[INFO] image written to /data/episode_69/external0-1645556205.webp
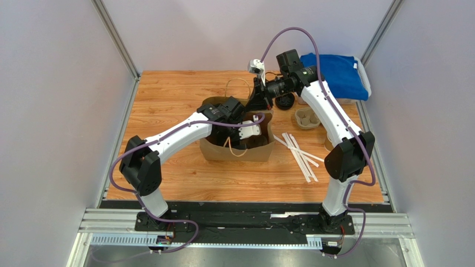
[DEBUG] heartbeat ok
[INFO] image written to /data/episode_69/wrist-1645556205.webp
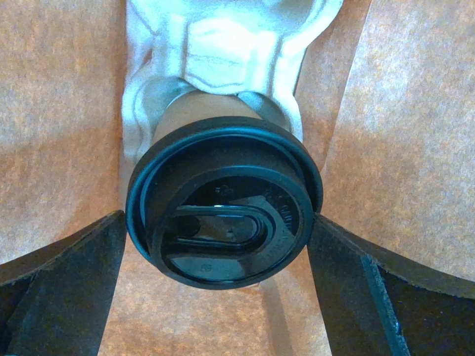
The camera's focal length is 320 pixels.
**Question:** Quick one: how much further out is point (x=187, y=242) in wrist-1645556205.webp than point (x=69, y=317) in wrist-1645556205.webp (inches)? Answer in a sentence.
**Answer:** The depth offset of point (x=187, y=242) in wrist-1645556205.webp relative to point (x=69, y=317) in wrist-1645556205.webp is 1.8 in.

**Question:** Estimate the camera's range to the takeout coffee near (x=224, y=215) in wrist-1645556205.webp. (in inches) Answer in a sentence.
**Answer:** Looking through the camera, the takeout coffee near (x=224, y=215) in wrist-1645556205.webp is about 5.1 in away.

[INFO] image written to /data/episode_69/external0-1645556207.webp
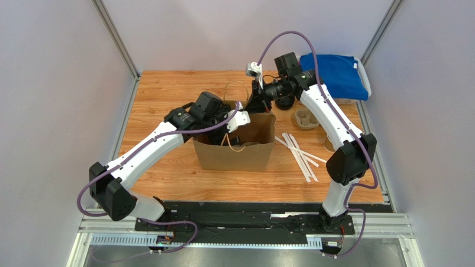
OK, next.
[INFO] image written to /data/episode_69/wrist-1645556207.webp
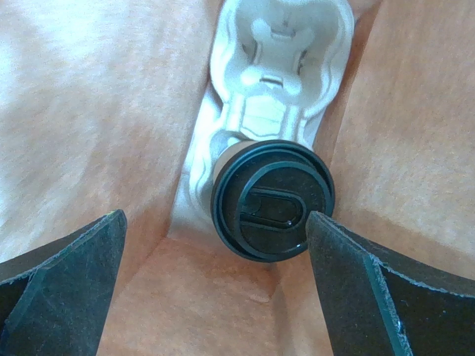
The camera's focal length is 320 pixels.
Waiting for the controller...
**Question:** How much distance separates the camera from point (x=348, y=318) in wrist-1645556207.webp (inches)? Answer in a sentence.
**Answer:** Seen from the camera, point (x=348, y=318) in wrist-1645556207.webp lies at a depth of 4.1 in.

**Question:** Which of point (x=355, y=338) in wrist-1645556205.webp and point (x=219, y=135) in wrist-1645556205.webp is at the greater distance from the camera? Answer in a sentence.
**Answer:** Between point (x=355, y=338) in wrist-1645556205.webp and point (x=219, y=135) in wrist-1645556205.webp, the one lying at greater depth is point (x=219, y=135) in wrist-1645556205.webp.

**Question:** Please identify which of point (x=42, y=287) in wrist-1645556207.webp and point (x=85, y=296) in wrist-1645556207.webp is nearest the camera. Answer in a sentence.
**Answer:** Of point (x=42, y=287) in wrist-1645556207.webp and point (x=85, y=296) in wrist-1645556207.webp, the lower depth value goes to point (x=42, y=287) in wrist-1645556207.webp.

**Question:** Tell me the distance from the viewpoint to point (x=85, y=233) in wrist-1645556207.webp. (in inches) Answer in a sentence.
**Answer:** Point (x=85, y=233) in wrist-1645556207.webp has a depth from the camera of 4.2 in.

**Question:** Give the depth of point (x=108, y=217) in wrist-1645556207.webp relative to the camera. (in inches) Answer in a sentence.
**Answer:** The camera depth at point (x=108, y=217) in wrist-1645556207.webp is 5.1 in.

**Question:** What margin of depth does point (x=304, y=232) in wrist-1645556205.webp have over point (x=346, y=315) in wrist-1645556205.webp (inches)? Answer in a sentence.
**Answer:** Along the viewing axis, point (x=304, y=232) in wrist-1645556205.webp lies beyond point (x=346, y=315) in wrist-1645556205.webp by 1.3 in.

